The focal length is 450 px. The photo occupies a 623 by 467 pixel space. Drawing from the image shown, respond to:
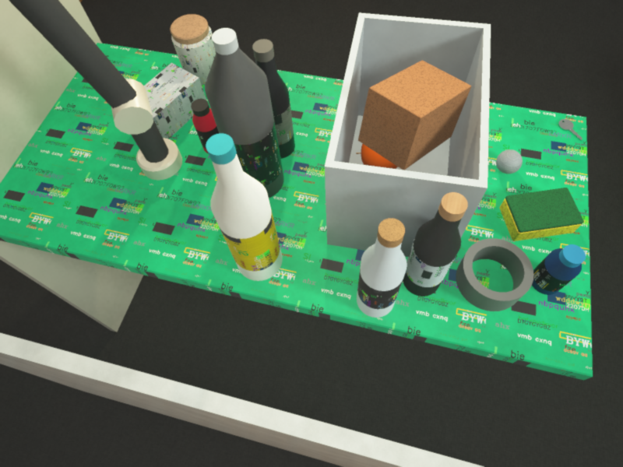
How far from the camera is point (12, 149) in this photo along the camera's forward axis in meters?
0.87

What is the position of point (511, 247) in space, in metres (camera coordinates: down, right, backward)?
(0.022, 0.307, -0.696)

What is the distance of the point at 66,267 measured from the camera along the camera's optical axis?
1.09 meters

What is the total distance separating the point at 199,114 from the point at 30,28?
390 millimetres

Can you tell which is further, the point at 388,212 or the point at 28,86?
the point at 28,86

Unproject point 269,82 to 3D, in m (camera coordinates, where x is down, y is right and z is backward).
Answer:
(-0.236, -0.065, -0.708)

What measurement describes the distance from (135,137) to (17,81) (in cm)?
30.0

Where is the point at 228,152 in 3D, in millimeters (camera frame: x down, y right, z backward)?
(-87, -90, -489)

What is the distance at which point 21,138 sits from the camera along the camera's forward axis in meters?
0.89

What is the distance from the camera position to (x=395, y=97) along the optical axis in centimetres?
58.2

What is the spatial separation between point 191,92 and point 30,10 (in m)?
0.35

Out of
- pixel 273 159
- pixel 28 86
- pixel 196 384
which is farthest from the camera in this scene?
pixel 196 384

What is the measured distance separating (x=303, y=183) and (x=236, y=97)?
257 millimetres

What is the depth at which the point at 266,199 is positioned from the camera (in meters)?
0.59

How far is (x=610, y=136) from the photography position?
1633mm

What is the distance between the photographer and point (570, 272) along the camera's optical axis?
0.64 m

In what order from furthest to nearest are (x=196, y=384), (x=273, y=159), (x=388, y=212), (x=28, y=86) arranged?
(x=196, y=384) > (x=28, y=86) > (x=273, y=159) > (x=388, y=212)

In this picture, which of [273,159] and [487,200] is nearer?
[273,159]

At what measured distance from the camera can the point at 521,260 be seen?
2.248ft

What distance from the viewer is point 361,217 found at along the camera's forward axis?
0.67 metres

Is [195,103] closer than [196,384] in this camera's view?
Yes

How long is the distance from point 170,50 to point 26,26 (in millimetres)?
1185

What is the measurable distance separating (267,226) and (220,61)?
0.729 ft
